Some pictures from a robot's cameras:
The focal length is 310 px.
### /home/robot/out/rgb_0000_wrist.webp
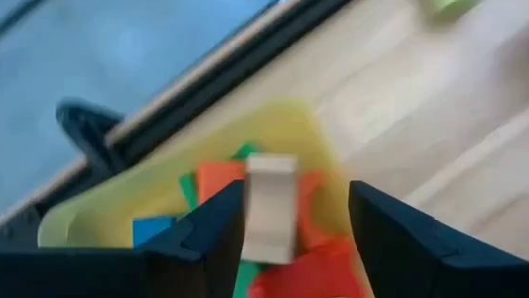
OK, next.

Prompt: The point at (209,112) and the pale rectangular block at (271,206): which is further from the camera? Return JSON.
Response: {"value": "point at (209,112)"}

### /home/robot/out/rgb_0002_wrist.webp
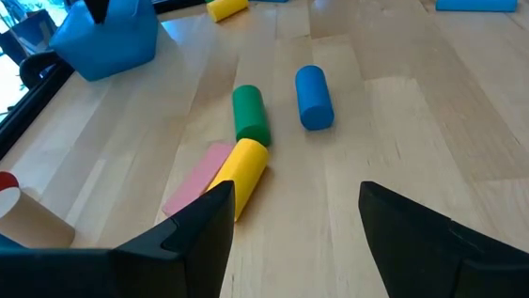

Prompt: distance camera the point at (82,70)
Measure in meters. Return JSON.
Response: {"value_m": 0.427}

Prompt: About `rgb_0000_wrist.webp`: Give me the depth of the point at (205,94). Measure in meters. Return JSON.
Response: {"value_m": 0.248}

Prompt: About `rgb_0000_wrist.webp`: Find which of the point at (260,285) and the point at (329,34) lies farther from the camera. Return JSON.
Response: {"value": "point at (329,34)"}

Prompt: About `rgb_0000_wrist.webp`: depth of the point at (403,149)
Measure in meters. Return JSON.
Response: {"value_m": 0.229}

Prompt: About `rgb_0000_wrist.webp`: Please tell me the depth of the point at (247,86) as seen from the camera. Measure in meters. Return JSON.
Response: {"value_m": 0.252}

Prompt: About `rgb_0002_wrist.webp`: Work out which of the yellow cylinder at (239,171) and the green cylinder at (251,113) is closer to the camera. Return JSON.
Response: {"value": "yellow cylinder"}

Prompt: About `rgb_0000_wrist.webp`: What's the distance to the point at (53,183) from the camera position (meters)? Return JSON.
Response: {"value_m": 0.253}

